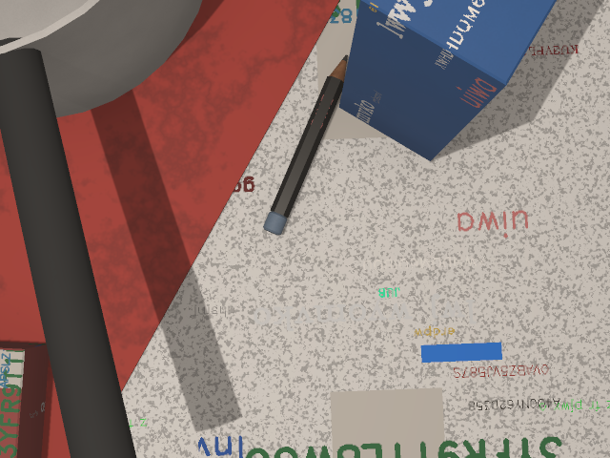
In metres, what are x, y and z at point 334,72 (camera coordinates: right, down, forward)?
(0.015, -0.083, 0.417)

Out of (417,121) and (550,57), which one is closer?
(417,121)

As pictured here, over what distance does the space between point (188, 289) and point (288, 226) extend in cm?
6.3

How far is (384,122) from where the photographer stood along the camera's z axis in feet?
1.310

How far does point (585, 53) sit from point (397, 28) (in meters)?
0.199

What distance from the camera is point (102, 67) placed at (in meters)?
0.370

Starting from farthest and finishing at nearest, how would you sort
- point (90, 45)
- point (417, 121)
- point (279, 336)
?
point (279, 336) > point (417, 121) > point (90, 45)

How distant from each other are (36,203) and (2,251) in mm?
141

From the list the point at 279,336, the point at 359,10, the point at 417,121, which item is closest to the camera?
the point at 359,10

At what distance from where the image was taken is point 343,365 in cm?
41.4

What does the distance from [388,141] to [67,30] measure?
0.181 metres

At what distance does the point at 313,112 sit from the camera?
0.418 metres

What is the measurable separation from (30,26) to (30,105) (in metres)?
0.140

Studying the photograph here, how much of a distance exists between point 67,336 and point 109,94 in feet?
0.564

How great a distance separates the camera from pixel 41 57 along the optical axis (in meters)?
0.317

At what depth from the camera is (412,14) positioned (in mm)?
265

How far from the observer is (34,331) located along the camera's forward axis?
412 mm

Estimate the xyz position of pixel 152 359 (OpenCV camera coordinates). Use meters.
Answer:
(-0.081, 0.068, 0.414)

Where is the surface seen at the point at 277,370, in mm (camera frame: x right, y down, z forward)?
(-14, 74, 413)

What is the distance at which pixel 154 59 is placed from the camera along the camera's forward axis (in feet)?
1.341

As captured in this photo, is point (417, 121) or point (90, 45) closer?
point (90, 45)

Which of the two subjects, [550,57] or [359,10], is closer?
[359,10]

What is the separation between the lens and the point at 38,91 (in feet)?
1.006
